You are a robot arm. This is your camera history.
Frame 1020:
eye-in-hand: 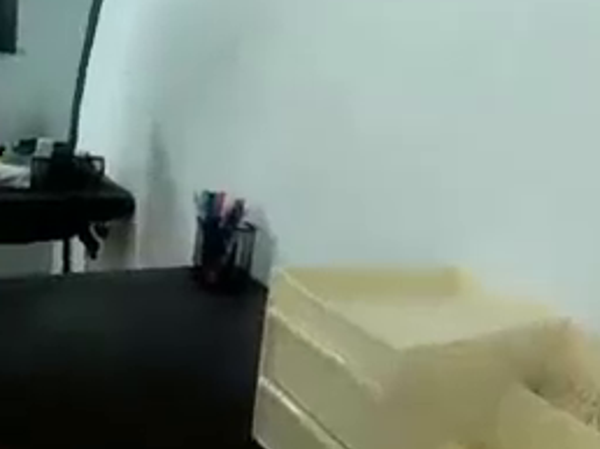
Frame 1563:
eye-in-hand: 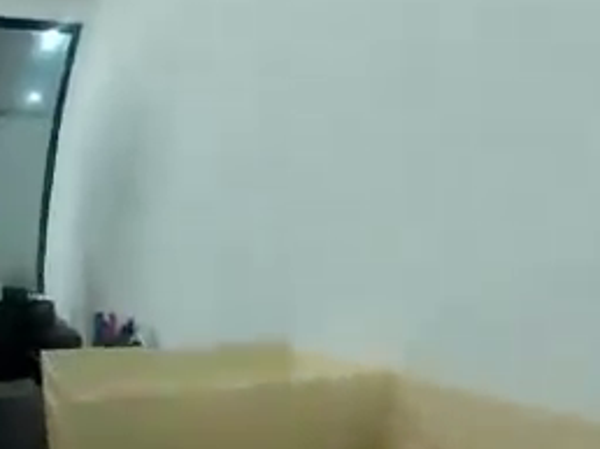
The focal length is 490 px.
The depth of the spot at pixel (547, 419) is 8.4 inches.
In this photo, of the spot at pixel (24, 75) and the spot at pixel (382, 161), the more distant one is the spot at pixel (24, 75).
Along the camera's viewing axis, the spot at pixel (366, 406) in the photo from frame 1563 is 11.7 inches out.
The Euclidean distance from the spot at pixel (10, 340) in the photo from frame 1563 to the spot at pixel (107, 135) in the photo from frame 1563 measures 25.2 inches.
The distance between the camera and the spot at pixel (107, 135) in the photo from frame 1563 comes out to 48.3 inches.
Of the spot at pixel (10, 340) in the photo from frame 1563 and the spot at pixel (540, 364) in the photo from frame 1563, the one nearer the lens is the spot at pixel (540, 364) in the photo from frame 1563.
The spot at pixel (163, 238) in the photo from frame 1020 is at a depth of 46.4 inches.
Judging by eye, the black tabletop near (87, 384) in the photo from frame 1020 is 16.4 inches from the camera.
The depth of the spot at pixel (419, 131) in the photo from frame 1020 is 20.9 inches.
